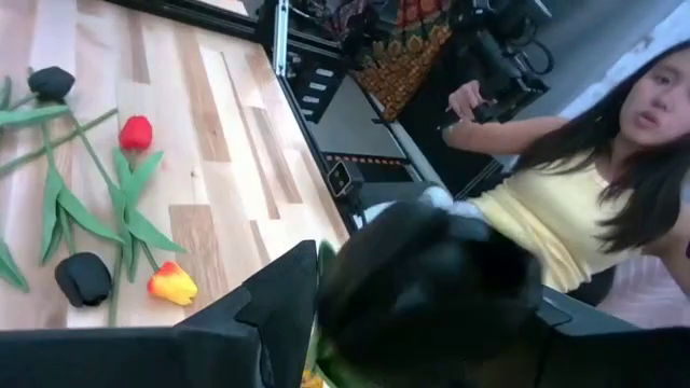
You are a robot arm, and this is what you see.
Q1. Would 'it's to the right of the long leaf located at (54, 179)' be a correct hint for locating the flower located at (170, 286) in this photo?
A1. Yes.

Q2. If the photo is rotated 90 degrees clockwise, which ends up farther left: the flower located at (170, 286) or the long leaf located at (54, 179)?
A2. The flower.

Q3. If this photo were mirrored left-to-right, would the long leaf located at (54, 179) then appear to the right of the flower located at (170, 286)?
A3. Yes.

